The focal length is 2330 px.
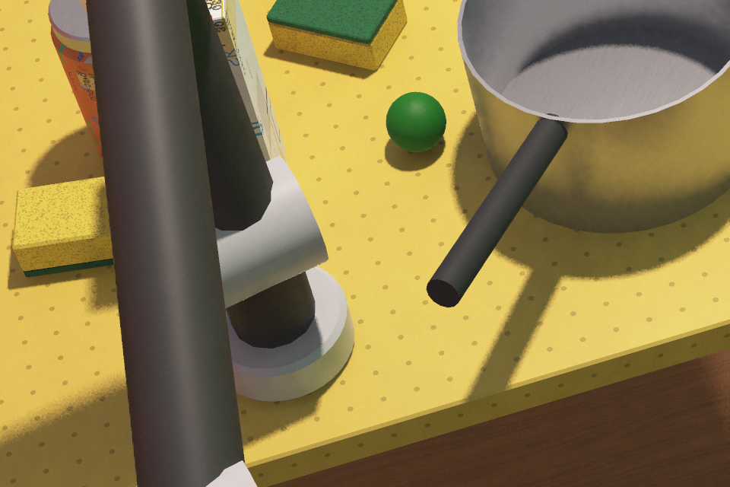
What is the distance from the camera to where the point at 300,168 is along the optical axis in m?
1.673

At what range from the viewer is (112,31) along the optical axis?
1.294 meters

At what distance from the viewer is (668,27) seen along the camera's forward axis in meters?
1.686

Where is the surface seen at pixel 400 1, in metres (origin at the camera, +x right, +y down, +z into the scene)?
(0.026, -0.179, 1.728)

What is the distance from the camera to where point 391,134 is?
164.3 centimetres

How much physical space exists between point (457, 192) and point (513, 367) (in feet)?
0.528

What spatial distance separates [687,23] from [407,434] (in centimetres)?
37.7

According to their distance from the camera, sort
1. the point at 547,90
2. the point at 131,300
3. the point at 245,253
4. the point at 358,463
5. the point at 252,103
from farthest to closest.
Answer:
the point at 358,463 > the point at 547,90 > the point at 252,103 > the point at 245,253 > the point at 131,300

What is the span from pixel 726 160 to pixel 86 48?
0.441 meters

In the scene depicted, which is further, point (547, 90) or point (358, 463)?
point (358, 463)

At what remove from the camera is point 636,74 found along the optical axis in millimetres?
1666

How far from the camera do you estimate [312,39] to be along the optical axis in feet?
5.657

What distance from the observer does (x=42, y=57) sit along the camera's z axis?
1.798m

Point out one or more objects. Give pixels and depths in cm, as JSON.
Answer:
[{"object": "sponge", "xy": [62, 227], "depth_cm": 163.2}]

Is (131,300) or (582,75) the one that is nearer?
(131,300)

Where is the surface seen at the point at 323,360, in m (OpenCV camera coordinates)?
(-0.027, 0.076, 1.525)

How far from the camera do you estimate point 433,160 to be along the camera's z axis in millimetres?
1655

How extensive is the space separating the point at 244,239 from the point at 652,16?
1.317ft
